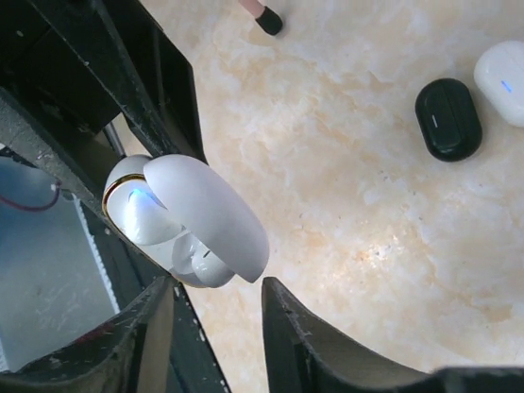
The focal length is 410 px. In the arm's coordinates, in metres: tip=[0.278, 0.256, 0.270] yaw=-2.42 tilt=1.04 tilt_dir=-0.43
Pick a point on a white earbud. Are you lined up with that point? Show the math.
White earbud: pixel (212, 273)
Spot straight below the gripper: (217, 285)
Error right in the image ≈ 0.010 m
Error up in the image ≈ 0.006 m
Image right, in the arm's axes = (cos(yaw), sin(yaw)) = (cos(-2.42), sin(-2.42)) = (-0.751, -0.661)
Image up, in the arm's axes = (-sin(yaw), cos(yaw)) = (0.661, -0.751)
Move = error right × image right + error up × image up = 0.010 × (-0.751, -0.661) + 0.006 × (0.661, -0.751) = (-0.004, -0.011) m
New position = tip + move = (0.278, 0.256) + (-0.004, -0.011) = (0.274, 0.245) m
Distance to move = √((-0.004)² + (-0.011)²) = 0.012 m
Lined up (within 0.02 m)? 0.012 < 0.02, so yes
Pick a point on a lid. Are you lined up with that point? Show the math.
Lid: pixel (191, 189)
Spot straight below the gripper: (217, 285)
Error right in the image ≈ 0.014 m, after correcting for the viewing angle (in raw pixels, the point is left of the landing spot)
Error up in the image ≈ 0.030 m
Image right, in the arm's axes = (cos(yaw), sin(yaw)) = (cos(-2.42), sin(-2.42)) = (-0.751, -0.661)
Image up, in the arm's axes = (-sin(yaw), cos(yaw)) = (0.661, -0.751)
Move = error right × image right + error up × image up = 0.014 × (-0.751, -0.661) + 0.030 × (0.661, -0.751) = (0.009, -0.032) m
New position = tip + move = (0.278, 0.256) + (0.009, -0.032) = (0.287, 0.224) m
Distance to move = √(0.009² + (-0.032)²) = 0.033 m
Lined up (within 0.02 m)? 0.033 ≥ 0.02, so no
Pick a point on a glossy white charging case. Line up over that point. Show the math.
Glossy white charging case: pixel (521, 85)
Spot straight below the gripper: (217, 285)
Error right in the image ≈ 0.100 m
Error up in the image ≈ 0.128 m
Image right, in the arm's axes = (cos(yaw), sin(yaw)) = (cos(-2.42), sin(-2.42)) = (-0.751, -0.661)
Image up, in the arm's axes = (-sin(yaw), cos(yaw)) = (0.661, -0.751)
Move = error right × image right + error up × image up = 0.100 × (-0.751, -0.661) + 0.128 × (0.661, -0.751) = (0.010, -0.162) m
New position = tip + move = (0.278, 0.256) + (0.010, -0.162) = (0.288, 0.094) m
Distance to move = √(0.010² + (-0.162)²) = 0.162 m
Lined up already (within 0.02 m)? 0.162 ≥ 0.02, so no
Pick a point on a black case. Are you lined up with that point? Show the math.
Black case: pixel (449, 123)
Spot straight below the gripper: (217, 285)
Error right in the image ≈ 0.054 m
Error up in the image ≈ 0.108 m
Image right, in the arm's axes = (cos(yaw), sin(yaw)) = (cos(-2.42), sin(-2.42)) = (-0.751, -0.661)
Image up, in the arm's axes = (-sin(yaw), cos(yaw)) = (0.661, -0.751)
Move = error right × image right + error up × image up = 0.054 × (-0.751, -0.661) + 0.108 × (0.661, -0.751) = (0.031, -0.117) m
New position = tip + move = (0.278, 0.256) + (0.031, -0.117) = (0.309, 0.139) m
Distance to move = √(0.031² + (-0.117)²) = 0.121 m
Lined up (within 0.02 m)? 0.121 ≥ 0.02, so no
